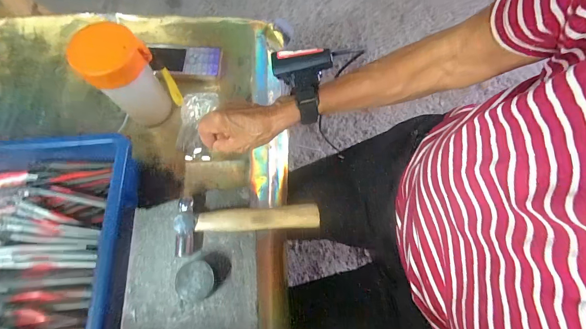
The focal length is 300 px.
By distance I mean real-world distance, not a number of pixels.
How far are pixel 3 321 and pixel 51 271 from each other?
2.06 inches

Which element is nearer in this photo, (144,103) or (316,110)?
(316,110)

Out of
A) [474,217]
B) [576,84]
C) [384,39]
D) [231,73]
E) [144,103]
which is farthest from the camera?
[384,39]

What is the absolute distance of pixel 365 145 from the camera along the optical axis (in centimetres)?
47.8

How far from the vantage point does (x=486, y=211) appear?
0.234 m

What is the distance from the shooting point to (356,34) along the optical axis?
47.03 inches

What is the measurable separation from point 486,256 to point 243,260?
0.732 feet

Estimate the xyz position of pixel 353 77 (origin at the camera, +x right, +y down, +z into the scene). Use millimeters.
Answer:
(69, -101, 343)

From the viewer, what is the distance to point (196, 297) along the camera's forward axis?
0.921ft

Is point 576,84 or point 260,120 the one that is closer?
point 576,84

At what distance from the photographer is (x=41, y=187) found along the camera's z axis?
337 millimetres

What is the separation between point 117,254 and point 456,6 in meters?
1.462

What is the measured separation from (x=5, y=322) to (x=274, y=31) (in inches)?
19.64

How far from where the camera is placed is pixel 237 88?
46.0cm

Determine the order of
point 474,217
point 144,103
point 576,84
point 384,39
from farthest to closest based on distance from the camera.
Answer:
point 384,39
point 144,103
point 474,217
point 576,84

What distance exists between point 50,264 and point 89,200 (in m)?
0.073

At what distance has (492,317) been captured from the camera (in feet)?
0.698

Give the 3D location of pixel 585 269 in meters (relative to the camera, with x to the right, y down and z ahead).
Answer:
(0.162, 0.058, 0.164)

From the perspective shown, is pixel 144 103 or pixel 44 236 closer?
pixel 44 236

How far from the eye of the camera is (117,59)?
1.032ft

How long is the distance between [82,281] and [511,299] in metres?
0.387

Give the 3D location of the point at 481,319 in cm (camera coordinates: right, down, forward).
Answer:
(13.9, 11.5, 22.0)

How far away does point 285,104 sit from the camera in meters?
0.361
